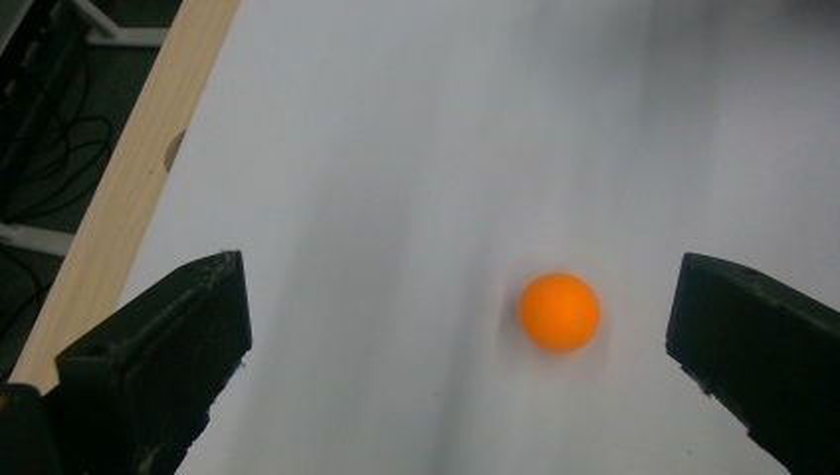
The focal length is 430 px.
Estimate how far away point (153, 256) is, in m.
0.320
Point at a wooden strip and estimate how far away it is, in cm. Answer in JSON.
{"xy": [119, 187], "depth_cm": 37.7}
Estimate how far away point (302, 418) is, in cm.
25.6
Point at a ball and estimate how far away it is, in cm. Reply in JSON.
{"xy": [559, 313], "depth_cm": 20.5}
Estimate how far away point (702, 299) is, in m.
0.072
